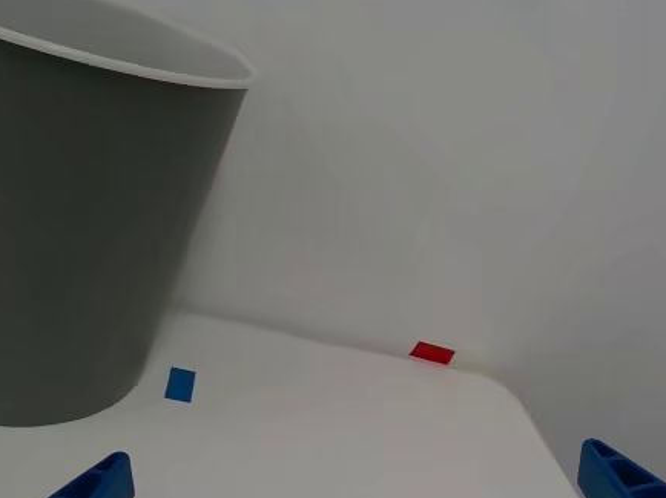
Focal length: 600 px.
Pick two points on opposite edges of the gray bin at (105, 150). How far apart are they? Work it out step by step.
Actual size ≈ 26.4 cm
Edge pixels: (121, 8), (121, 397)
Size in the image = 397 − 8 = 389 px
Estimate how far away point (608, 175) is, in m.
0.528
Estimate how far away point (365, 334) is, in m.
0.590
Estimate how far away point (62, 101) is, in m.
0.255
